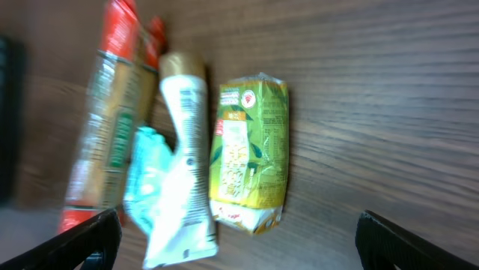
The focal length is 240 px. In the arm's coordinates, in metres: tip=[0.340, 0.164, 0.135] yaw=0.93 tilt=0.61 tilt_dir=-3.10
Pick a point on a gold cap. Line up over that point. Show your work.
Gold cap: at (180, 63)
Spot straight below the gripper: (300, 176)
Offset right in the picture: about -0.108 m
Offset up in the picture: about 0.108 m
Picture right, in the arm's axes = (cos(yaw), sin(yaw)) = (cos(0.93), sin(0.93)) = (0.598, 0.802)
Picture up, in the arm's axes = (-sin(yaw), cos(yaw)) = (-0.802, 0.598)
Move = offset right * picture right + offset up * picture up = -0.108 * (0.598, 0.802) + 0.108 * (-0.802, 0.598) = (-0.151, -0.022) m
New position = tip + move = (0.340, 0.164) + (-0.151, -0.022) = (0.189, 0.142) m
Length of the move = sqrt((-0.151)^2 + (-0.022)^2) = 0.153 m
Lined up before moving (within 0.02 m)? 0.153 >= 0.02, so no
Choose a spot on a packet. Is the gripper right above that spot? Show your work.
Packet: at (250, 147)
Spot straight below the gripper: (300, 176)
Offset right in the picture: about -0.035 m
Offset up in the picture: about 0.028 m
Picture right, in the arm's axes = (cos(yaw), sin(yaw)) = (cos(0.93), sin(0.93)) = (0.598, 0.802)
Picture up, in the arm's axes = (-sin(yaw), cos(yaw)) = (-0.802, 0.598)
Move = offset right * picture right + offset up * picture up = -0.035 * (0.598, 0.802) + 0.028 * (-0.802, 0.598) = (-0.043, -0.011) m
New position = tip + move = (0.340, 0.164) + (-0.043, -0.011) = (0.297, 0.153) m
Length of the move = sqrt((-0.043)^2 + (-0.011)^2) = 0.044 m
Lined up (within 0.02 m)? 0.044 >= 0.02, so no
